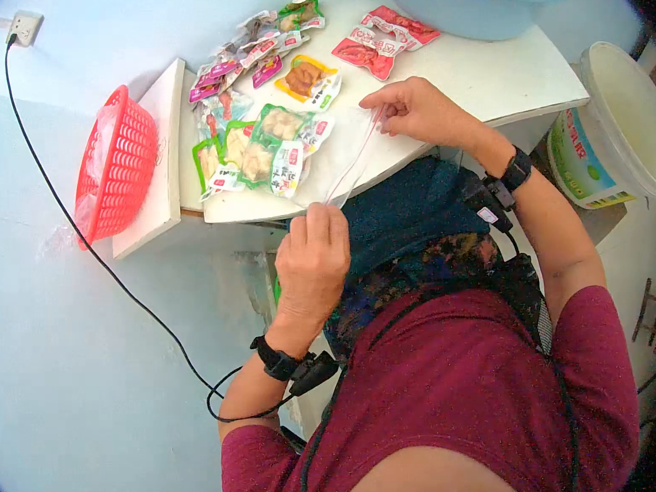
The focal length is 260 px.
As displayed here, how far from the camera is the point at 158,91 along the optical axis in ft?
1.437

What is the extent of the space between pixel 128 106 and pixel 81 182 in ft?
1.006

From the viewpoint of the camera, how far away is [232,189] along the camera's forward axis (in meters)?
0.429

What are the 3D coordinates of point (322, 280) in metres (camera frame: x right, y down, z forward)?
(-0.005, 0.031, 0.238)

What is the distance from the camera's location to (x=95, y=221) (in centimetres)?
30.6

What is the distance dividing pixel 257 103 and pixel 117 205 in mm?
325

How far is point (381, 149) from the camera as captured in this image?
0.329m

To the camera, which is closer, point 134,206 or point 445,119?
point 445,119

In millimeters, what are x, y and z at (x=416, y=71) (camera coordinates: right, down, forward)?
(135, -254, 304)

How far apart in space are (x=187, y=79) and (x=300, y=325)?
24.03 inches

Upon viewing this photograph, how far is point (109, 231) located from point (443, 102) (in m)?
0.573

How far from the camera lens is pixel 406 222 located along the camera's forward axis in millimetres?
448

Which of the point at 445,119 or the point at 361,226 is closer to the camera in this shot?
the point at 445,119

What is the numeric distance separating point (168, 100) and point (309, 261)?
0.482m

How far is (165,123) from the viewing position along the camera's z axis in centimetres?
40.1

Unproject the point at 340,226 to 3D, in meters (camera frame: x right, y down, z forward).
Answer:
(0.012, -0.019, 0.254)

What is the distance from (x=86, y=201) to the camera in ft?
0.951

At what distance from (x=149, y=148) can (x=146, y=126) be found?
0.049 m

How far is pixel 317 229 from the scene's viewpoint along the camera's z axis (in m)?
0.240

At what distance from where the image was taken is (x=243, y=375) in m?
0.290
